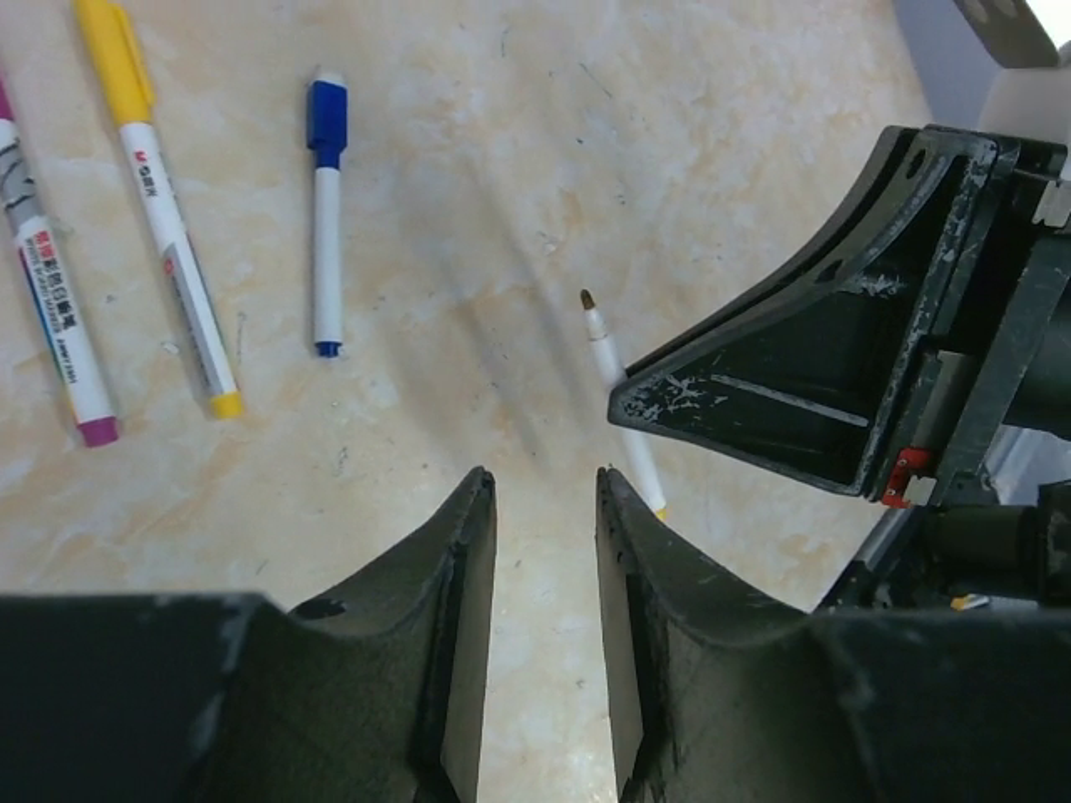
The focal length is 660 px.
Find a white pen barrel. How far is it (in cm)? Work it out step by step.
Position in the image: (328, 193)
Edges: (327, 168), (327, 342)
Apparent span = 342 - 168 = 174 px
True span ~ 6.6 cm
Depth = focal length * true span / apparent span = 660 * 6.6 / 174 = 25.0 cm
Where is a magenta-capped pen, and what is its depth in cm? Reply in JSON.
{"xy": [35, 241], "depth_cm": 19.1}
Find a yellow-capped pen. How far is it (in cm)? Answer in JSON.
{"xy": [109, 37], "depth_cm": 20.7}
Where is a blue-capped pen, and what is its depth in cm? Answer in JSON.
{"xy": [325, 116], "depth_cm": 24.4}
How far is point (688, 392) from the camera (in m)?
0.205
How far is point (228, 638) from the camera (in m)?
0.033
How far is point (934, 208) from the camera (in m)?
0.161
